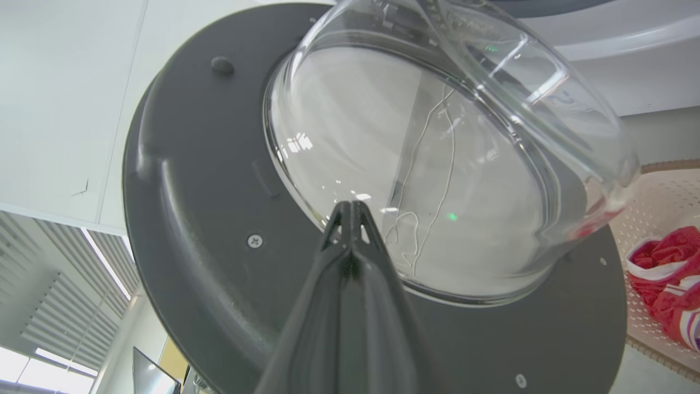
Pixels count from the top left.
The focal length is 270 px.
the point at (636, 280)/the point at (607, 20) farther from lens: The point at (636, 280)
depth of the point at (602, 68): 368 mm
the point at (569, 44) distance to camera: 357 mm
depth at the point at (635, 267): 378 mm
point-to-point distance the point at (607, 20)–the point at (602, 68): 90 mm
